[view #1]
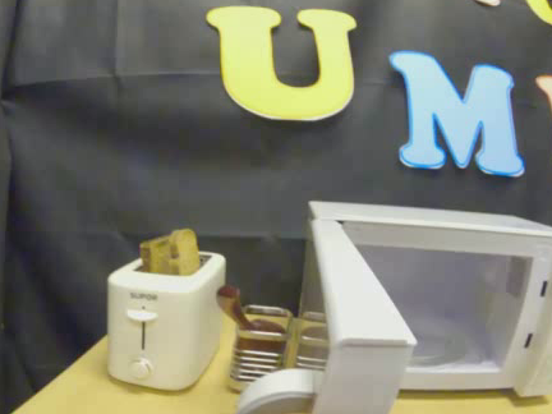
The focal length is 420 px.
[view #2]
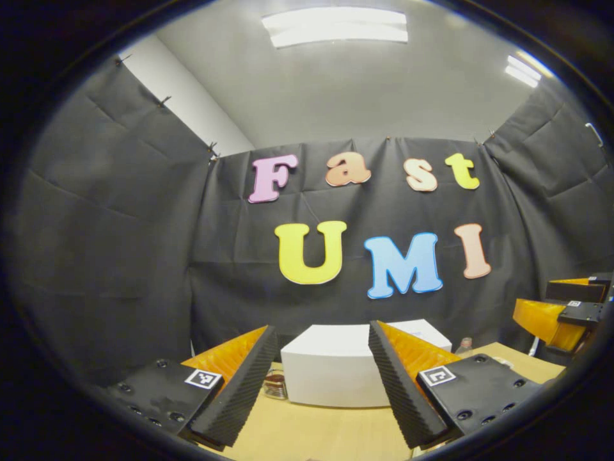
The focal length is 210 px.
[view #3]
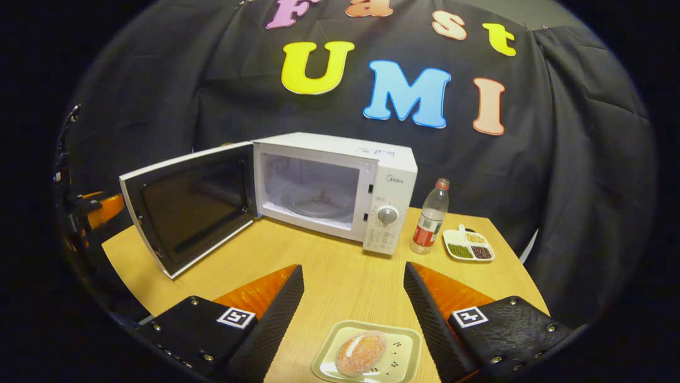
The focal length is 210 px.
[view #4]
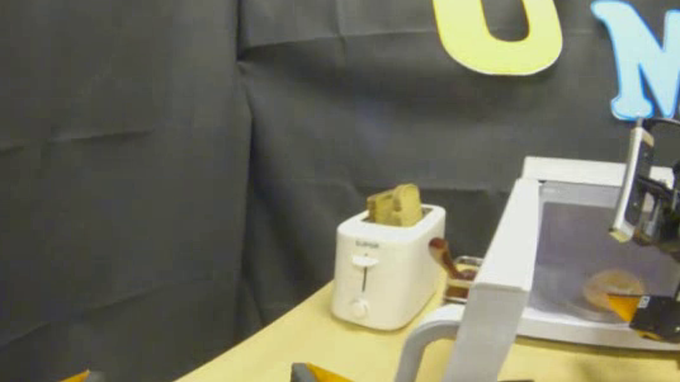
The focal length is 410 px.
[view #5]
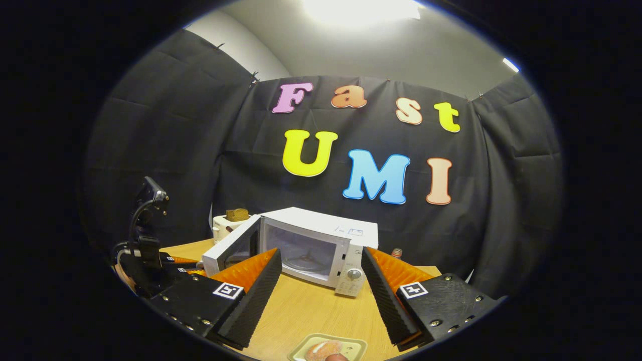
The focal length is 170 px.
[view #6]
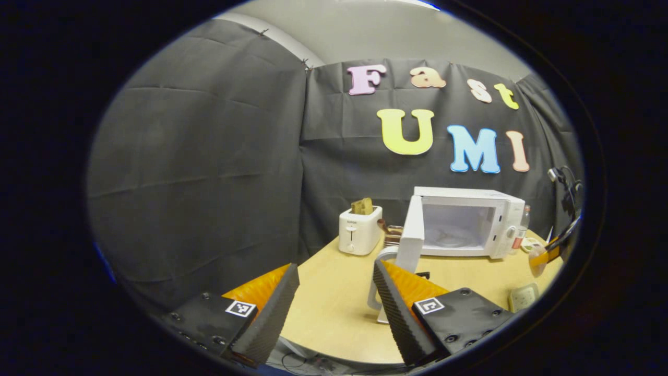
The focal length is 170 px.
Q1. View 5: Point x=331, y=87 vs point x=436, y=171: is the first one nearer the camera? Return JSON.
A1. {"estimate": false}

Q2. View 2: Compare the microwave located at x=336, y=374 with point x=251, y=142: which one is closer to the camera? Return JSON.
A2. {"estimate": "microwave located at x=336, y=374"}

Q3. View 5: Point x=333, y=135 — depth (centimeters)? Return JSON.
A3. {"estimate_cm": 91.5}

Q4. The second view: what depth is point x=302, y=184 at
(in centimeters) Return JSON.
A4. {"estimate_cm": 115.8}

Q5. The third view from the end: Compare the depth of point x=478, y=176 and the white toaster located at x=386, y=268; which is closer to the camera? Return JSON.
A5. {"estimate": "white toaster located at x=386, y=268"}

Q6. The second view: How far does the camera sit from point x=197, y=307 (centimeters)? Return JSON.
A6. {"estimate_cm": 92.5}

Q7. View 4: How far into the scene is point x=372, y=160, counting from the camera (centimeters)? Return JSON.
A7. {"estimate_cm": 100.9}

